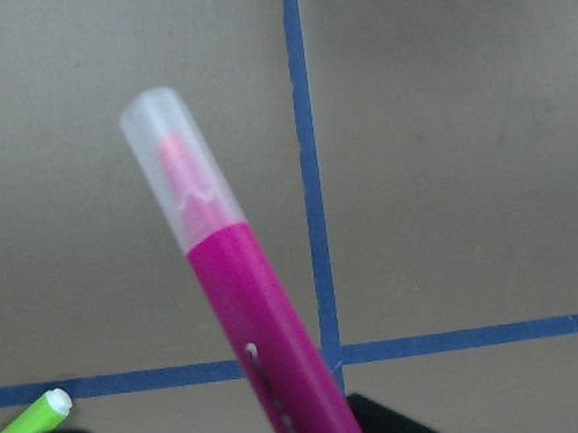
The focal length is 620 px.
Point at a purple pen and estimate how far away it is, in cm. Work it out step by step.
Pixel: (311, 417)
Edge pixels: (221, 322), (283, 290)
Size in the image = sqrt((283 - 221)^2 + (322 - 290)^2) = 70 px
Physical size: about 1.5 cm
Distance = focal length * physical size / size in the image = 620 * 1.5 / 70 = 13.3 cm
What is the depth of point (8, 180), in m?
0.335
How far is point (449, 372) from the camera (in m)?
0.334
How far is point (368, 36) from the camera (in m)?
0.372
